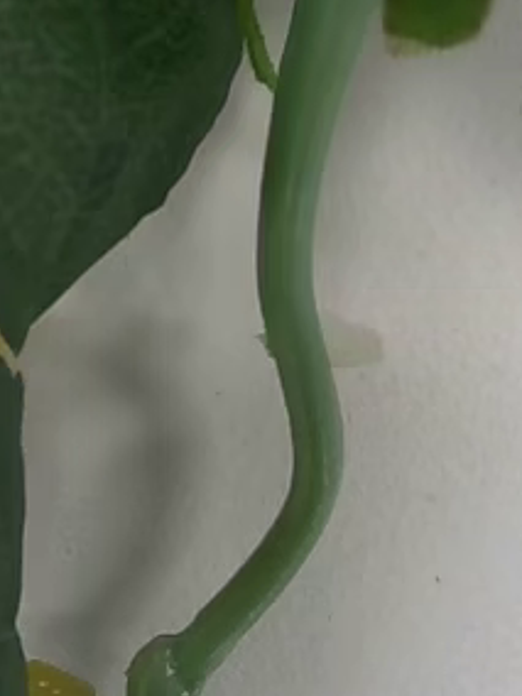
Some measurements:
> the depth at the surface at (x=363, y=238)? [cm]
9 cm
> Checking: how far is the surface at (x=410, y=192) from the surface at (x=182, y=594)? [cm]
5 cm
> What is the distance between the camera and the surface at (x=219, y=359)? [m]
0.09 m
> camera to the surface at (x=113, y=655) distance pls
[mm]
99 mm
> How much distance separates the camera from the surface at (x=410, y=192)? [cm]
9 cm
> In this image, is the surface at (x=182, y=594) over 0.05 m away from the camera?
yes
